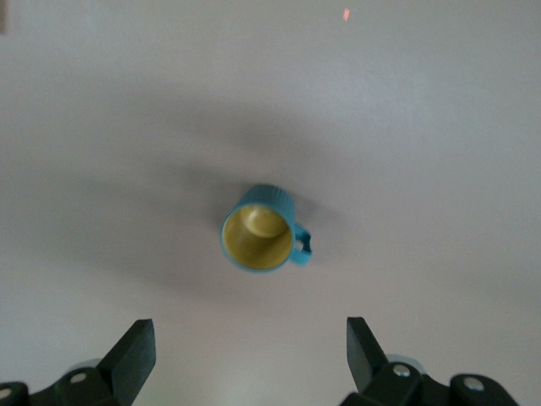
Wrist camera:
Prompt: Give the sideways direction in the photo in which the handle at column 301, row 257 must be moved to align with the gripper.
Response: Left

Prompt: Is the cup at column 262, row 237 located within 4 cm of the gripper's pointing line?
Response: Yes

